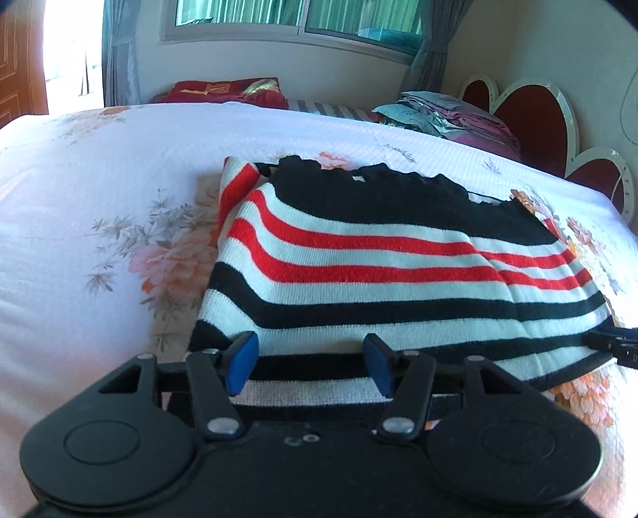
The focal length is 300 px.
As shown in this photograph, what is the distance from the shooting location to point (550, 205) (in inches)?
17.98

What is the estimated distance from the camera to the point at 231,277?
16.6 centimetres

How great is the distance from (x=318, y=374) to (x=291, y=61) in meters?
1.889

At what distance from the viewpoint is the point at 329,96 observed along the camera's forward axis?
1.653 meters

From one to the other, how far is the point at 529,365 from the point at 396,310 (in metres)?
0.115

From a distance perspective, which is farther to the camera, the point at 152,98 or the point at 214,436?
the point at 152,98

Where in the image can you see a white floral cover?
(100,207)

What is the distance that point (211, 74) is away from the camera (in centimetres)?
144.4

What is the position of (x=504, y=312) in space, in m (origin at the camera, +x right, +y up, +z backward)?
(0.147, -0.032, -0.192)

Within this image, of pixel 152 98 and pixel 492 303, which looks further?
pixel 152 98

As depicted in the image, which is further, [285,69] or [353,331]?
[285,69]

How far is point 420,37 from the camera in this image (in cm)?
147.4

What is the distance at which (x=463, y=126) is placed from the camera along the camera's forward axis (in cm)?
93.6

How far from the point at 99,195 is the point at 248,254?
0.667 ft

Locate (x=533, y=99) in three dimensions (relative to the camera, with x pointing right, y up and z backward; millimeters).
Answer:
(1164, 908, -1038)

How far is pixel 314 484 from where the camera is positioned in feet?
0.145

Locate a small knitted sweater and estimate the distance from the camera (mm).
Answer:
(379, 270), 210 mm

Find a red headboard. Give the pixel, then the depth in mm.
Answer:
[534,119], 1066 mm

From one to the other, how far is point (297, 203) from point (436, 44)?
1938 mm

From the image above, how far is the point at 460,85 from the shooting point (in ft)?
5.228
